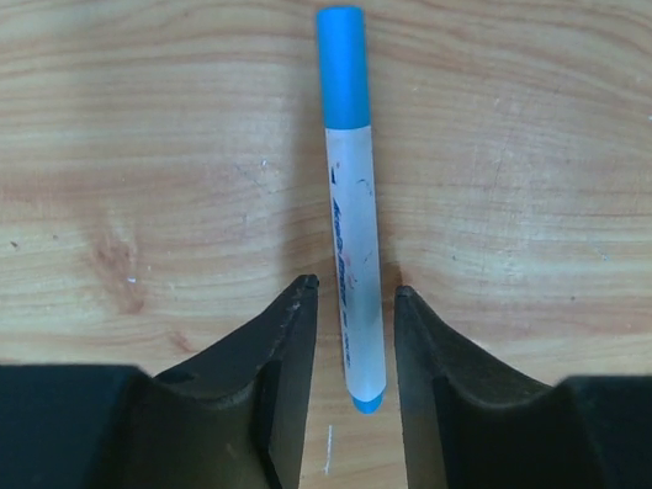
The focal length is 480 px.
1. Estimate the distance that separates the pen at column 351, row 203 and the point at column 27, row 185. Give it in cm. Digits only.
10.1
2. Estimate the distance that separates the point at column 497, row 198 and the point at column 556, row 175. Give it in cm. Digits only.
1.8
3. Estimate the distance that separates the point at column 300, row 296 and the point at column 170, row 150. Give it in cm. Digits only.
6.0
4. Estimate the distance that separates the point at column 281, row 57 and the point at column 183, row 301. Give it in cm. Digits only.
8.4
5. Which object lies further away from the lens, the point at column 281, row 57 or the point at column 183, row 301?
point at column 183, row 301
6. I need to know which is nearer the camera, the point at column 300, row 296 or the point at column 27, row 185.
point at column 300, row 296
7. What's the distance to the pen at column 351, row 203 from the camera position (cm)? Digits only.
13.4
